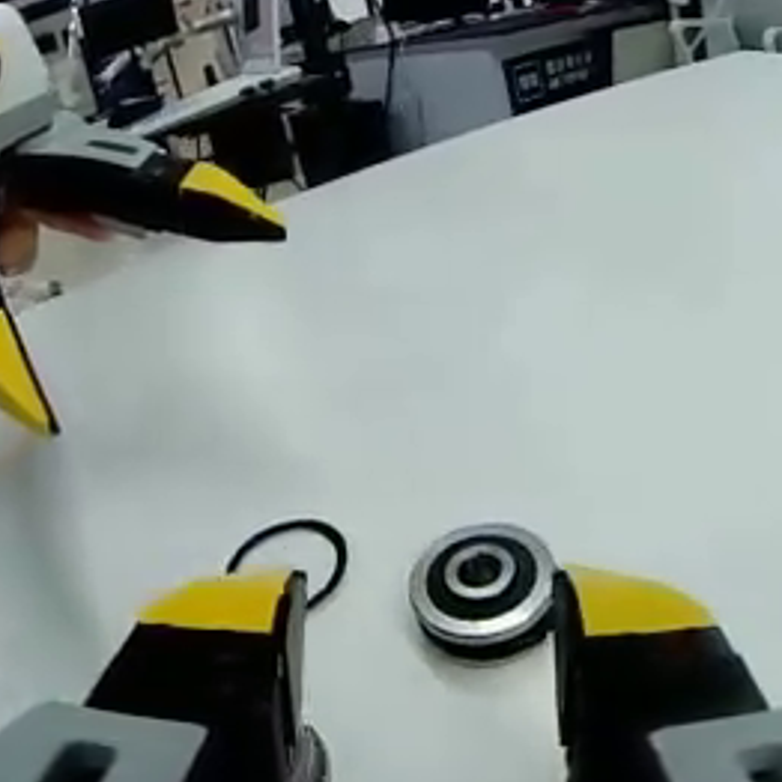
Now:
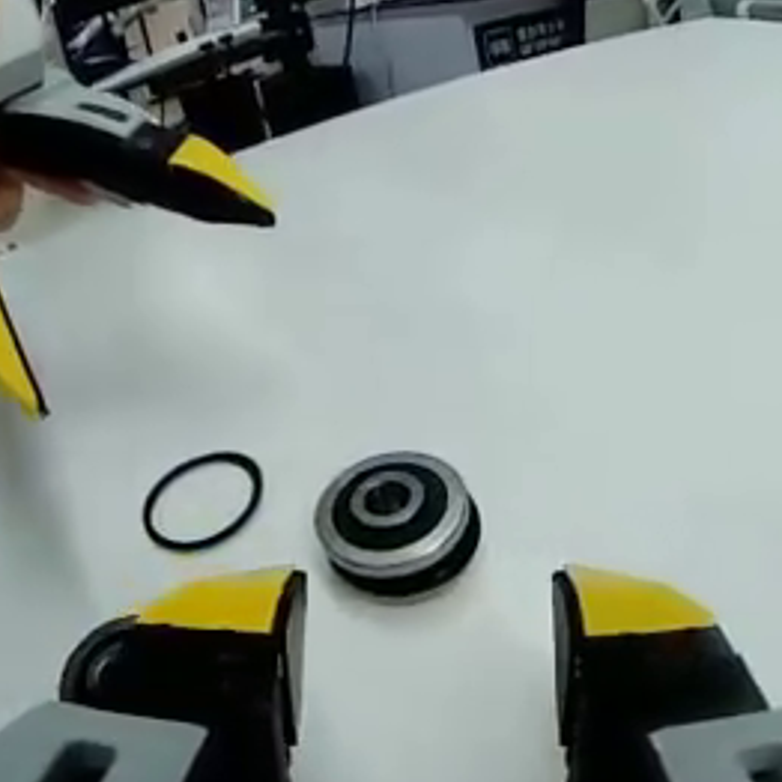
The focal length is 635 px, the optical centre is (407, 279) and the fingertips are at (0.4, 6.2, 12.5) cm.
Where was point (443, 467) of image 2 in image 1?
[526, 537]
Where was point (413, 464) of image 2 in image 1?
[496, 536]
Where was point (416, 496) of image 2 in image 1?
[506, 571]
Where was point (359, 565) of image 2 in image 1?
[446, 632]
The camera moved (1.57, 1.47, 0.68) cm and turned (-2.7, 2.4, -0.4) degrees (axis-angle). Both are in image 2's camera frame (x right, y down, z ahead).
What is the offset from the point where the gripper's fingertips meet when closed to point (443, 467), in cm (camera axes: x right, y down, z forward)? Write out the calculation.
Match in image 1: (526, 537)
Lens distortion: too large to triangulate
Estimated depth ≈ 17.0 cm
Right of the camera ≈ 1.0 cm
Down from the camera ≈ 5.2 cm
Offset = (right, down, depth) - fingertips = (1.0, 5.2, 17.0) - (0.4, 6.2, 12.5) = (0.6, -1.0, 4.5) cm
Between the fingers? no
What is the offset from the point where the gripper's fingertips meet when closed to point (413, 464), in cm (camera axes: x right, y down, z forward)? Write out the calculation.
Match in image 1: (496, 536)
Lens distortion: too large to triangulate
Estimated depth ≈ 17.2 cm
Right of the camera = (x - centre x) · depth / focal length = (413 - 407) · 17.2 / 635 = 0.2 cm
Down from the camera = (y - centre y) · depth / focal length = (464 - 279) · 17.2 / 635 = 5.0 cm
Offset = (right, down, depth) - fingertips = (0.2, 5.0, 17.2) - (0.4, 6.2, 12.5) = (-0.2, -1.2, 4.7) cm
Between the fingers? no
